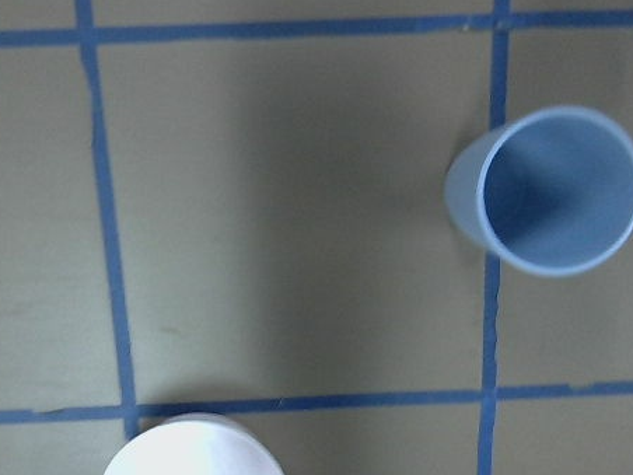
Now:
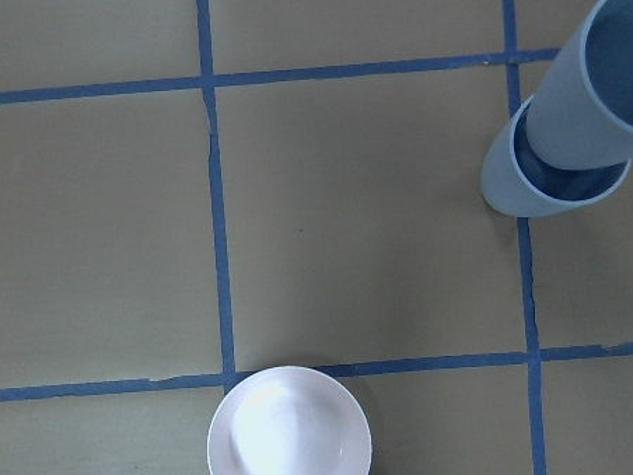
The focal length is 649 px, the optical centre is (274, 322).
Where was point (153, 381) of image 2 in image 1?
[37, 413]
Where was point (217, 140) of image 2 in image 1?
[107, 114]
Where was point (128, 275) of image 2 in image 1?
out of view
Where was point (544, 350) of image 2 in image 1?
[501, 389]
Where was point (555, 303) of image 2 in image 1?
[520, 335]
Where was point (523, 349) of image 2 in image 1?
[477, 387]
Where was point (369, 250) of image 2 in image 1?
[301, 265]
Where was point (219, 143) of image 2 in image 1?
[109, 118]
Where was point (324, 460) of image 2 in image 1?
out of view
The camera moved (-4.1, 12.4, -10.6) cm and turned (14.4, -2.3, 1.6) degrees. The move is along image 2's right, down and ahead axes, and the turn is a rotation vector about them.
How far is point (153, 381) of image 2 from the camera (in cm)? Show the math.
In image 1: (37, 413)
Lens distortion: small
With the camera's turn undone = (37, 413) rotated by (-14.4, 2.3, -1.6) degrees = (56, 593)
Parallax in y = 593 - 381 = 212 px
Pixels from centre = 593 - 322 = 271 px
Depth = (focal length * move down - pixels from centre * move ahead) / parallax = (649 * 12.4 - 271 * (-10.6)) / 212 = (8047.6 - (-2872.6)) / 212 = 10920.2 / 212 = 51.5 cm
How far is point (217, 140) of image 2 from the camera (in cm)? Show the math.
In image 1: (107, 114)
Lens distortion: small
With the camera's turn undone = (107, 114) rotated by (-14.4, 2.3, -1.6) degrees = (138, 289)
Parallax in y = 289 - 140 = 149 px
Pixels from centre = 289 - 322 = -33 px
Depth = (focal length * move down - pixels from centre * move ahead) / parallax = (649 * 12.4 - (-33) * (-10.6)) / 149 = (8047.6 - 349.8) / 149 = 7697.8 / 149 = 51.7 cm
